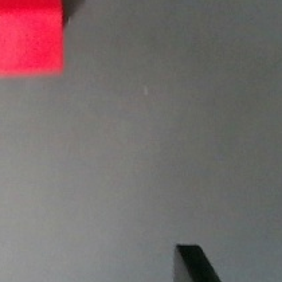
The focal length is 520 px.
> Is the red cube at (x=24, y=26) more than 300 millimeters from where the picture was taken? Reply YES or NO.
NO.
> Can you tell me which is farther away, the spot at (x=20, y=255) or the spot at (x=28, y=159)? Answer in a sentence.
The spot at (x=20, y=255) lies farther out.
> Nearer to camera: the spot at (x=230, y=75), or the spot at (x=114, y=262)? Tell me briefly.
Should be the spot at (x=230, y=75).
> Guess how far the spot at (x=77, y=128) is from the lens. Tell me briefly.
About 313 millimeters.
> What distance separates the spot at (x=28, y=159) from the red cube at (x=24, y=26)? Tell me briefly.
roughly 121 millimeters
> Based on this photo, what's the distance between the spot at (x=161, y=52) and the spot at (x=77, y=128)? Tell me briefly.
About 69 millimeters apart.
